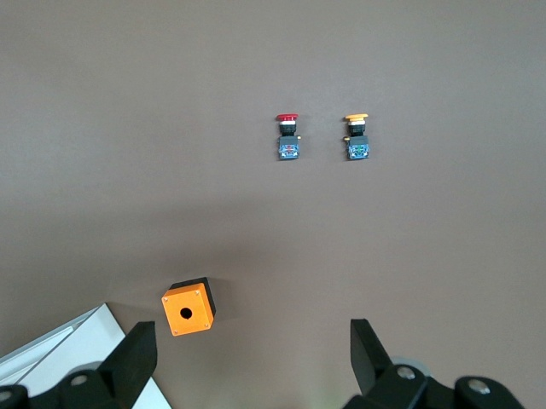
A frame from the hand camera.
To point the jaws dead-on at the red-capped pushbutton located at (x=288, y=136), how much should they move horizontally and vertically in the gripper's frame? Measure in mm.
right by 38 mm / up by 131 mm
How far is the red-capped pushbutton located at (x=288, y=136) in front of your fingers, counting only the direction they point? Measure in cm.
42.3 cm
